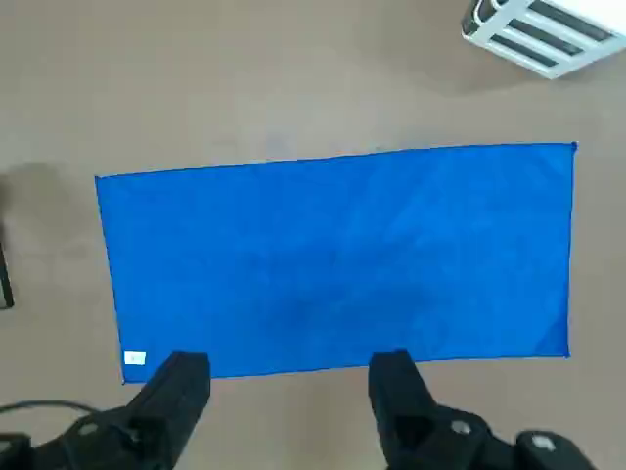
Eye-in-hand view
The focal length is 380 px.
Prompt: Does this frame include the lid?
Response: no

